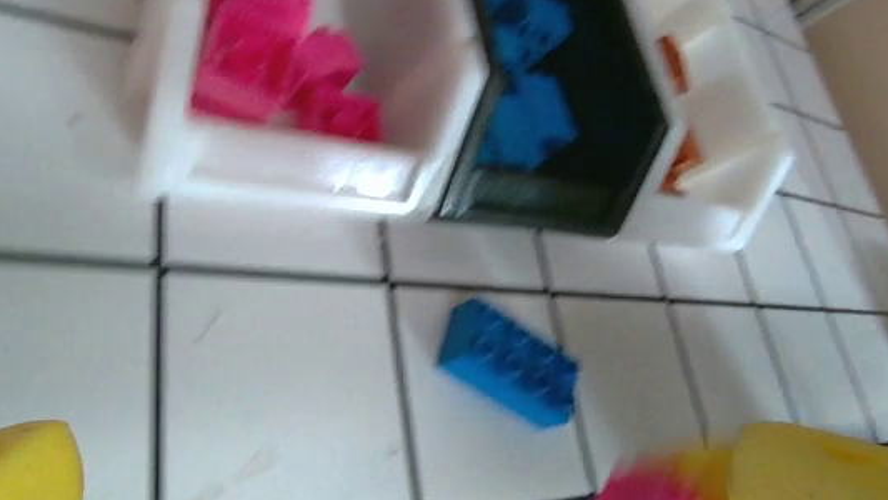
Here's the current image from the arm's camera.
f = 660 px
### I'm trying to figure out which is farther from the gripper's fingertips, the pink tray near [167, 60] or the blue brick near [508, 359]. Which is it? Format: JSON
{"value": "blue brick"}

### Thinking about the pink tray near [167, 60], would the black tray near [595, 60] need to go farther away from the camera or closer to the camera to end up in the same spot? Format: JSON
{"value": "closer"}

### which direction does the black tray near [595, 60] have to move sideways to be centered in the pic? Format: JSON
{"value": "left"}

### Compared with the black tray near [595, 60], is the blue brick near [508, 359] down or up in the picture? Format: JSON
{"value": "down"}

